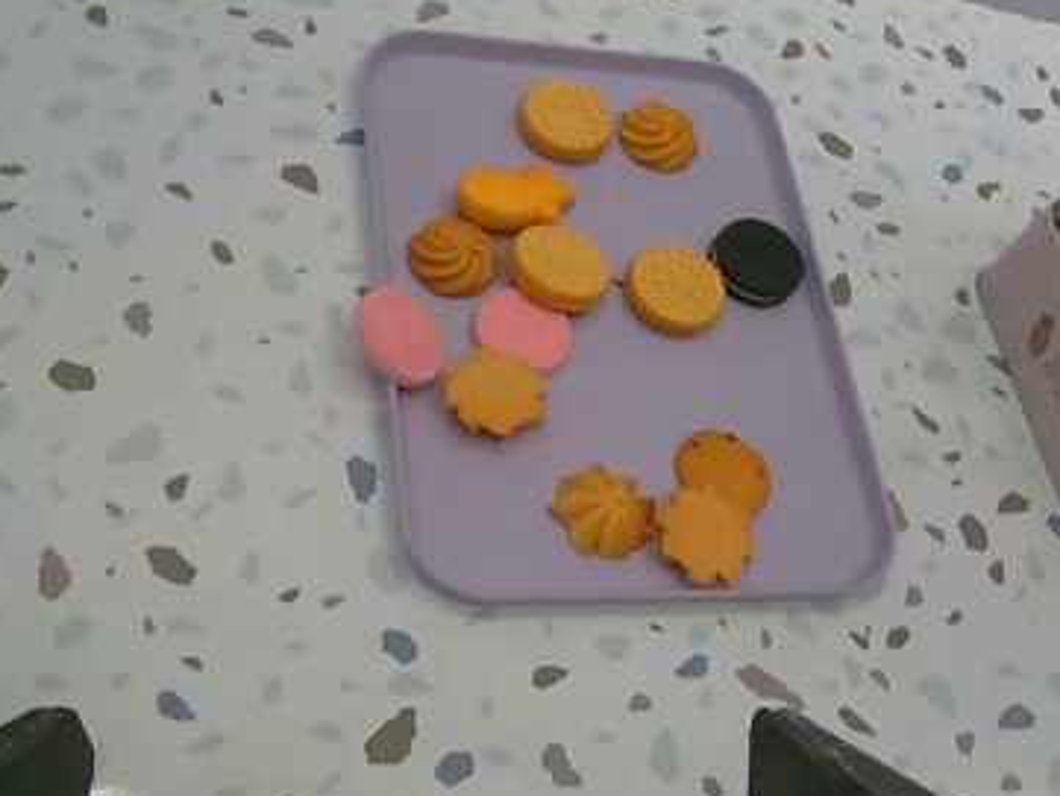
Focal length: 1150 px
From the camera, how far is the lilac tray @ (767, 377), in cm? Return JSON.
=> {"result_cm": 53.7}
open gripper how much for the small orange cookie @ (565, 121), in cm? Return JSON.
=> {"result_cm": 4.5}
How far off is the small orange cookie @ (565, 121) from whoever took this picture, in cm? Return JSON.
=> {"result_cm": 56.5}
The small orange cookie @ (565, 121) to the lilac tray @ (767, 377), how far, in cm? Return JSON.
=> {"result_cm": 16.3}
